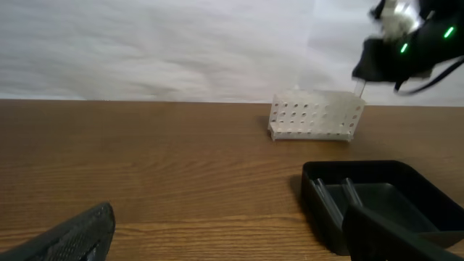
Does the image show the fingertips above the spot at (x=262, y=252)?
yes

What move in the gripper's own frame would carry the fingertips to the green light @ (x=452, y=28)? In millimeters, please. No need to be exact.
250 millimetres to the right, 61 millimetres up, 227 millimetres forward

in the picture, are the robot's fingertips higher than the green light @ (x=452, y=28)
no

